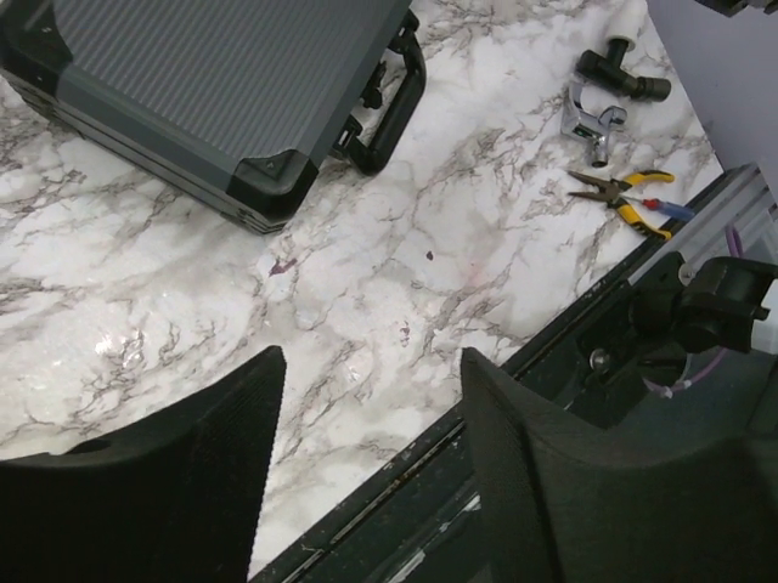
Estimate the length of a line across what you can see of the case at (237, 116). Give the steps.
Actual size ≈ 29.8 cm
Endpoints: (44, 116), (410, 116)
Size in pixels = 410 − 44 = 366 px
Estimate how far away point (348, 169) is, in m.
0.455
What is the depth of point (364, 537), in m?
0.444
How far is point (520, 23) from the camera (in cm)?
53.9
